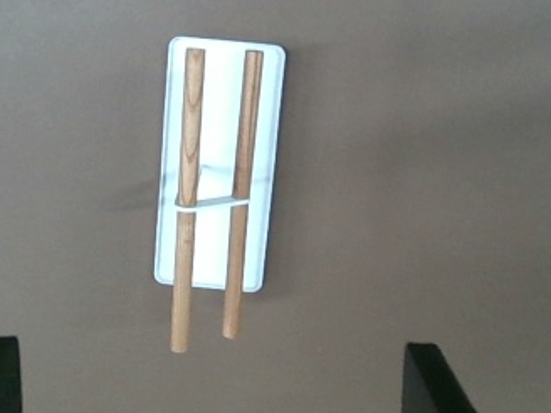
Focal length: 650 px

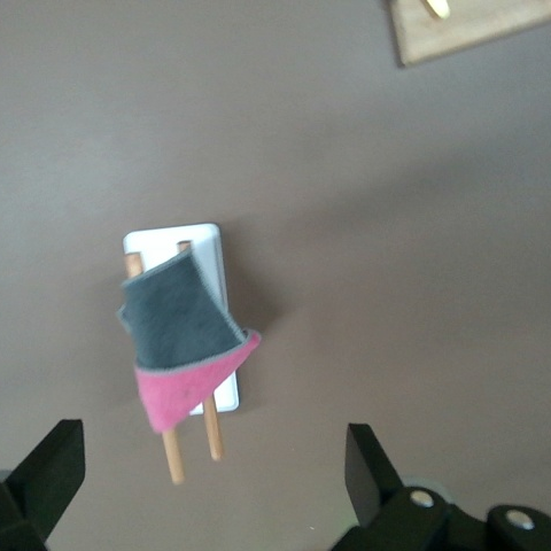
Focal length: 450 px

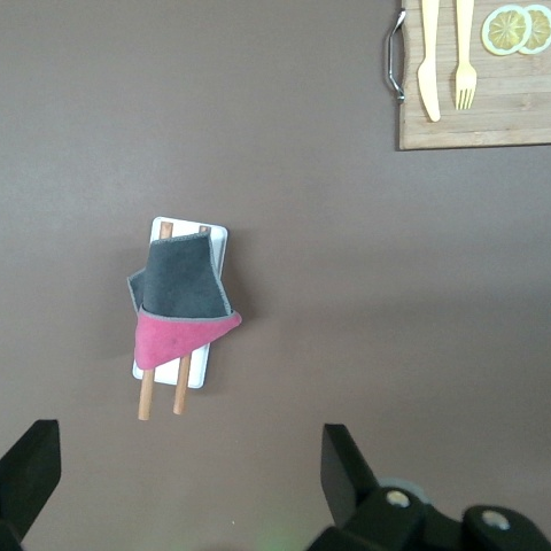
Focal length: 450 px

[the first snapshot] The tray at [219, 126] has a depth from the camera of 0.579m.
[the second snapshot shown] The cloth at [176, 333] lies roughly 0.254m from the fingertips.
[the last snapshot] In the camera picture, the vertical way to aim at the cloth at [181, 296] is up.
